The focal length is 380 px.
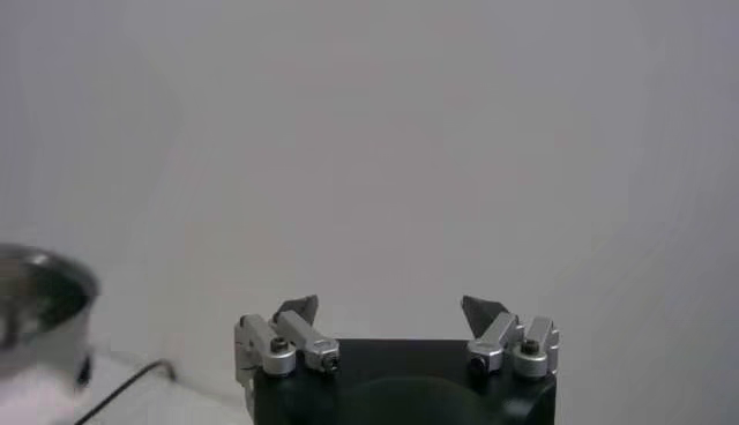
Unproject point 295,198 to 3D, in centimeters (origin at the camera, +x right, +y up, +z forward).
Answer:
(-10.2, 2.1, 49.2)

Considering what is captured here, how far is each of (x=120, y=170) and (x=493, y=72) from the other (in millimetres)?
545

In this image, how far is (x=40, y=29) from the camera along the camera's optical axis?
59.6 centimetres

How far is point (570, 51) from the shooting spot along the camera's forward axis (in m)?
0.393

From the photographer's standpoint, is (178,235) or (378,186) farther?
(178,235)

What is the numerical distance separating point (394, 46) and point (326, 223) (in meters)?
0.229

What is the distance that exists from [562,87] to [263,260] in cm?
41.6

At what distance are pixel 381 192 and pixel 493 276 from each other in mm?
163

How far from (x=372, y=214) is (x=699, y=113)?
0.349m

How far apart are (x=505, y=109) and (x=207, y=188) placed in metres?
0.402

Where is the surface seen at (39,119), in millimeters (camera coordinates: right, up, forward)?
(-540, 153, 606)

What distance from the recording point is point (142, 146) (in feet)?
1.817

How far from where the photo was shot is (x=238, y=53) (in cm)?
50.4

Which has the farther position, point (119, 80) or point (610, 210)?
point (119, 80)

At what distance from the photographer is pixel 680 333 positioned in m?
0.387

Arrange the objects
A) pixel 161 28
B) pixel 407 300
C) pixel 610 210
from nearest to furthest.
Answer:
1. pixel 610 210
2. pixel 407 300
3. pixel 161 28

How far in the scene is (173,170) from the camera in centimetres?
54.1

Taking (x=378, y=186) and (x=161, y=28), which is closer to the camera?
(x=378, y=186)

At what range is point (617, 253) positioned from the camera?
397 millimetres

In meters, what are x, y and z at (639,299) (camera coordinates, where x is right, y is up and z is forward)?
(0.279, -0.090, 0.395)

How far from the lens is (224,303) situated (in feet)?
1.742

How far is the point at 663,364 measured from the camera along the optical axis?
1.291 ft

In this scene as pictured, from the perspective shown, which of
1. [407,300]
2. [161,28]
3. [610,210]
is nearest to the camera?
[610,210]
